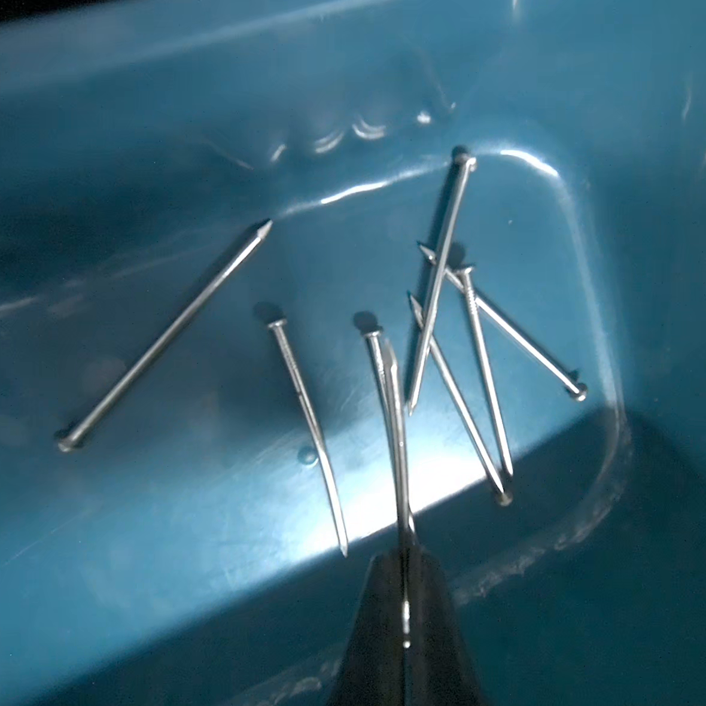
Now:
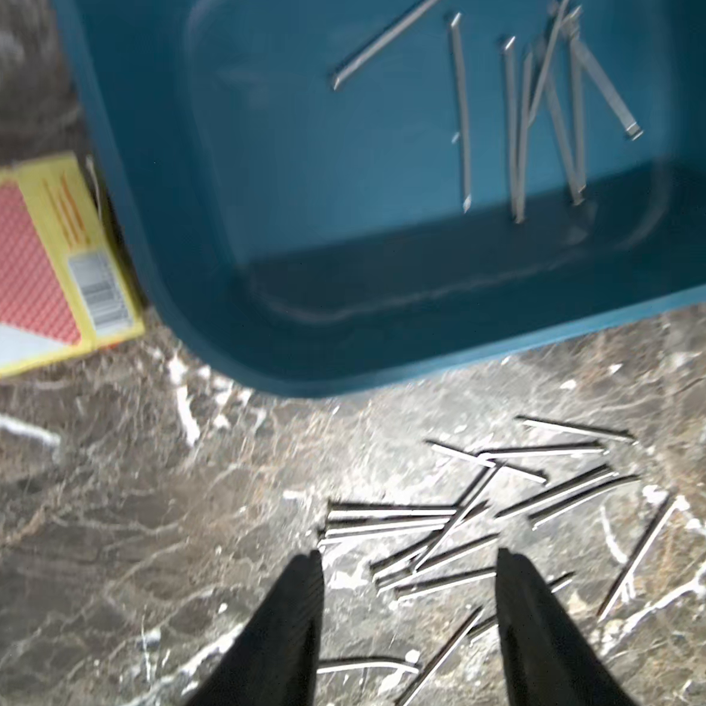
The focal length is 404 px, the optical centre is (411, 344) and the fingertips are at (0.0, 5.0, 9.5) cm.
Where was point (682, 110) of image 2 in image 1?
[631, 343]
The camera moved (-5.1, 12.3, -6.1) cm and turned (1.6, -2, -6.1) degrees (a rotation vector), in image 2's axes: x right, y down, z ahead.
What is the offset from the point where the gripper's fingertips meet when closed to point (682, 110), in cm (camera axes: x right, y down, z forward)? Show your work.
In image 1: (631, 343)
Lens distortion: small
With the camera's turn undone = (631, 343) rotated by (-1.6, 2, 6.1) degrees = (648, 379)
Disparity in y = 379 − 110 = 269 px
Pixels from centre = 379 − 344 = 35 px
Depth = (focal length × move down − pixels from centre × move ahead) / disparity = (404 × 12.3 − 35 × (-6.1)) / 269 = (4969.2 − (-213.5)) / 269 = 5182.7 / 269 = 19.3 cm
Right of the camera ≈ 13.0 cm
Down from the camera ≈ -10.5 cm
From the fingertips = (right, down, depth) − fingertips = (13.0, -10.5, 19.3) − (0.0, 5.0, 9.5) = (13.0, -15.5, 9.8) cm
Would the fingertips close on that exact spot? no
